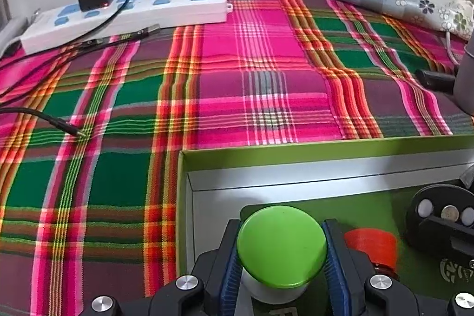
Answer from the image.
Does a 10 millimetres opening suffice to grasp the green-lidded jar seen at 280,247 across its width?
No.
distance the white power strip seen at 128,12 and the green-lidded jar seen at 280,247
Measure in millimeters.
~275 millimetres.
For this photo, is the green-rimmed box seen at 328,147 or the white power strip seen at 128,12 closer to the camera?
The green-rimmed box.
